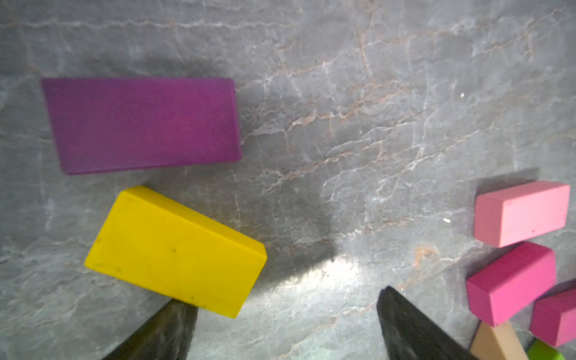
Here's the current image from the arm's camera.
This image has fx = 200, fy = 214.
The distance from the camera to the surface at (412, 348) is 7.1 cm.
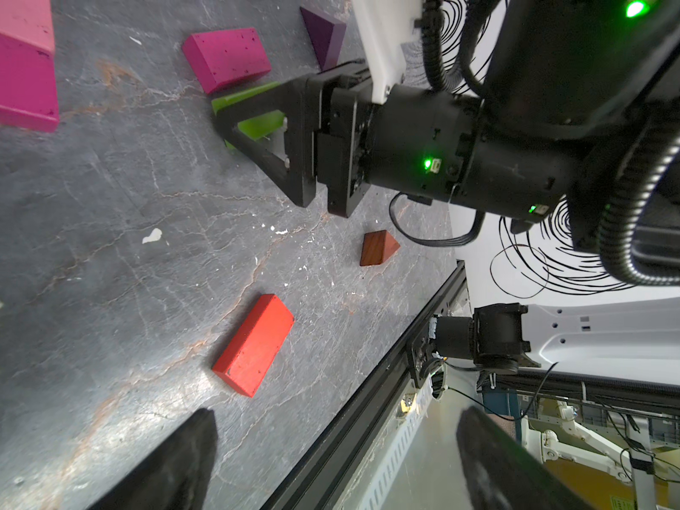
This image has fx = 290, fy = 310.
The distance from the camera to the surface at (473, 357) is 42.8 cm.
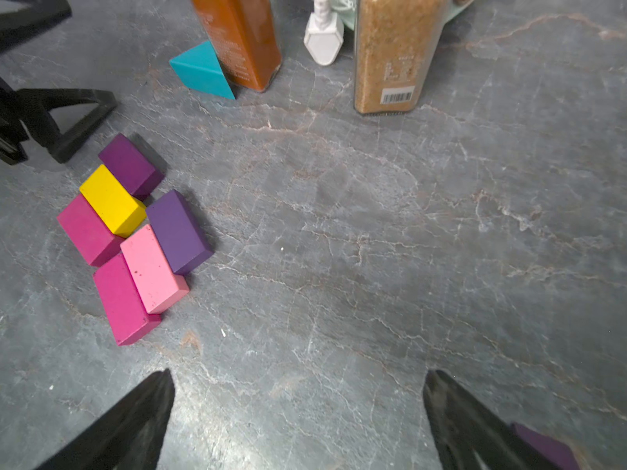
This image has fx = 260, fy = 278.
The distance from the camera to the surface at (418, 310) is 18.1 cm.
